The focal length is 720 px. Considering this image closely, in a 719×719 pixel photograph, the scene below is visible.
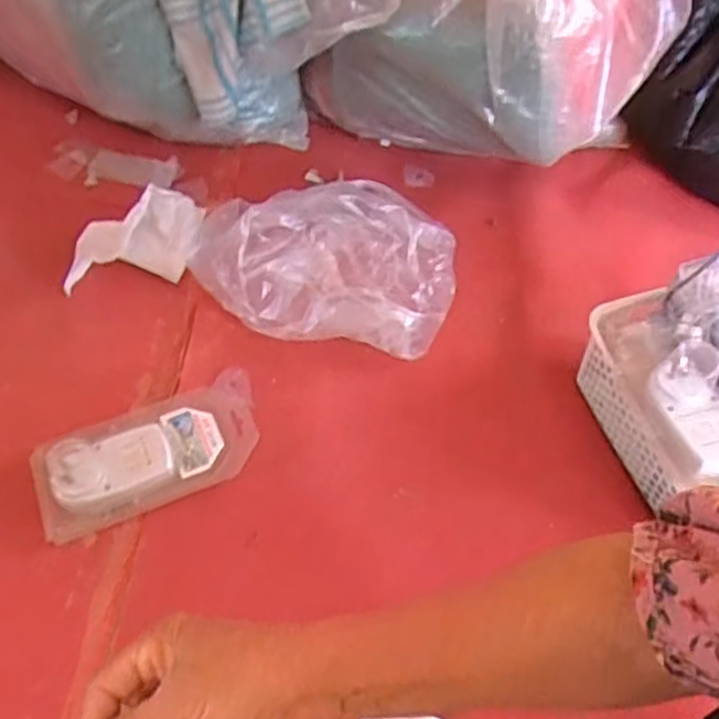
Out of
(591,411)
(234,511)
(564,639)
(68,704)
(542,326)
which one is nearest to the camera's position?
(564,639)

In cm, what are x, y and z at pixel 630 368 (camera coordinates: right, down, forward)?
(23.9, 0.8, 63.4)

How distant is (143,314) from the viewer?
0.767 meters

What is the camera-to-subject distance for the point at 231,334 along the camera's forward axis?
0.757 meters

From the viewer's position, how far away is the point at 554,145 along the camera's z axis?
2.705 ft

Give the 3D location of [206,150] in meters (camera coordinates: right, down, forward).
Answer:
(-0.195, -0.267, 0.917)

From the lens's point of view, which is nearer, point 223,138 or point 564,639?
point 564,639

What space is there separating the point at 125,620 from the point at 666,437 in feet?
1.561

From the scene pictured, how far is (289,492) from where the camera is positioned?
2.105ft

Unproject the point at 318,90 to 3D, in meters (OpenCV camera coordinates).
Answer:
(-0.051, -0.332, 0.887)

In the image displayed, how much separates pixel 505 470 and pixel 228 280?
0.327 meters

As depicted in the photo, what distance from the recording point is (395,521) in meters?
0.638

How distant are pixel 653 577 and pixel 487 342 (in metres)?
0.505

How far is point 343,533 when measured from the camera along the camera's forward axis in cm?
63.3

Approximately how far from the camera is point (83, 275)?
77.1 cm

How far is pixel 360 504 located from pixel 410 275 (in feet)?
0.812

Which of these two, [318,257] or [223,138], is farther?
[223,138]

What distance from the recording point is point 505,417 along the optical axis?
70.7cm

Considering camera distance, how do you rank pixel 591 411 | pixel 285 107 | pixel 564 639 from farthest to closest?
pixel 285 107
pixel 591 411
pixel 564 639

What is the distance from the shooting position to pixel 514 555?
63.5 centimetres

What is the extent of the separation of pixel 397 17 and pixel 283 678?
651 millimetres

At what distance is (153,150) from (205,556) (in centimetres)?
54.7

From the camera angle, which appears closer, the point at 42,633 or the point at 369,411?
the point at 42,633
